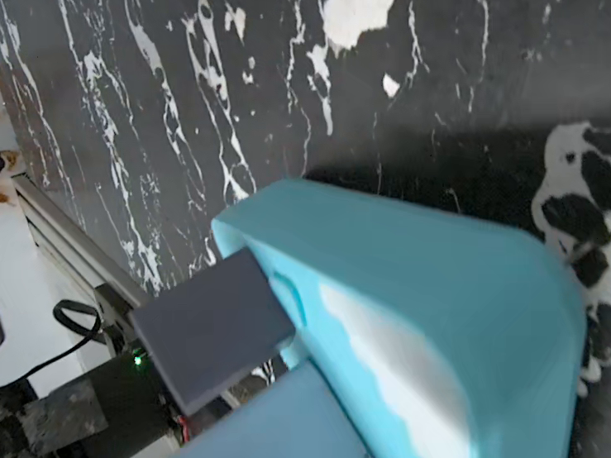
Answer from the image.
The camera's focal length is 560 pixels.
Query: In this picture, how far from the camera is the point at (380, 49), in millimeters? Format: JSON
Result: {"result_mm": 151}
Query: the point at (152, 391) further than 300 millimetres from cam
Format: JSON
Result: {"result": true}
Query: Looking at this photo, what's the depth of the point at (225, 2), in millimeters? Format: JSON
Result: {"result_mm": 206}
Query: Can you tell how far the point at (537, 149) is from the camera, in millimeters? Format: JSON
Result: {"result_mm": 119}
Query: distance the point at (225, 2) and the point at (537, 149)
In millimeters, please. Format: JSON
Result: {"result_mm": 131}
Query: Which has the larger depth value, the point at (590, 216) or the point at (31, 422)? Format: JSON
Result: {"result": "point at (31, 422)"}
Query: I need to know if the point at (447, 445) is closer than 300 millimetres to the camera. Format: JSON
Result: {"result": true}
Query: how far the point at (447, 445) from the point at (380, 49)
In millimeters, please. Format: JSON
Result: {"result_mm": 96}
